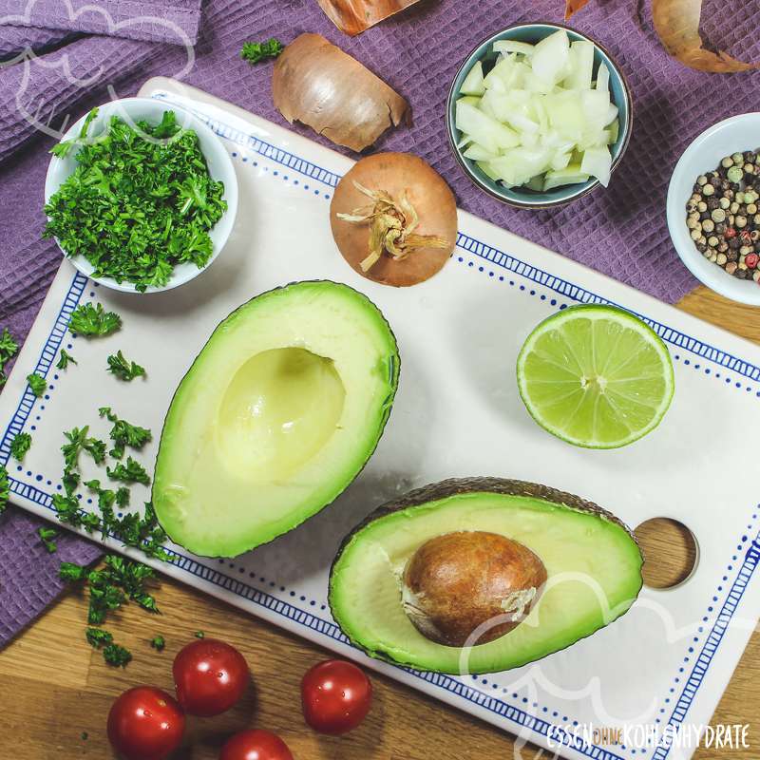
The avocado half with pit at pixel (481,575) is approximately 6 centimeters in width.
The breadth of the white ceramic bowl at pixel (212,161) is about 7 centimeters.
From the image, the width of the chopped white onion at pixel (540,114) is estimated at 6 centimeters.
To fit around the grey ceramic bowl at pixel (487,64), the fingers should spread 6 centimeters.
From one end to the other, the avocado half with pit at pixel (481,575) is roughly 10 centimeters.
